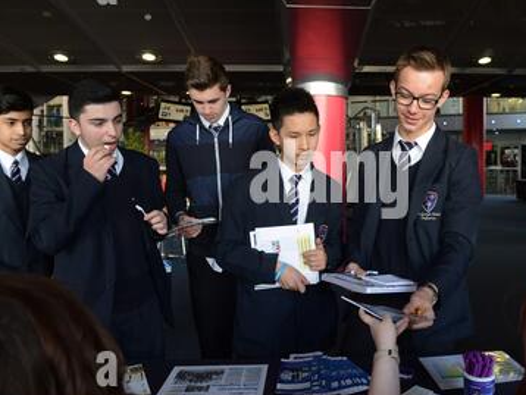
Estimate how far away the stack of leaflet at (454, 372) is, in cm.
166.2
